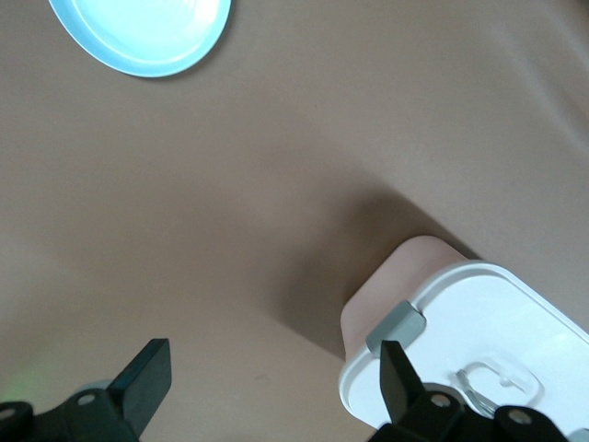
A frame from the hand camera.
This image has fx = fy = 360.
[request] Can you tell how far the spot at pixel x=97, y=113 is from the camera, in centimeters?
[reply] 41.1 cm
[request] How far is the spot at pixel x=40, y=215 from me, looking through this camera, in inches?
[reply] 17.7 in
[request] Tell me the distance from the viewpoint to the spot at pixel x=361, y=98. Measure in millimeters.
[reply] 425 mm
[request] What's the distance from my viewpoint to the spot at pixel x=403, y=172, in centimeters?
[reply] 46.2 cm
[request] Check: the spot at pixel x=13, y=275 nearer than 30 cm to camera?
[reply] no
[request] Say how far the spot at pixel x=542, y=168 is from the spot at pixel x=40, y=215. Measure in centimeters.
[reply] 65.8 cm
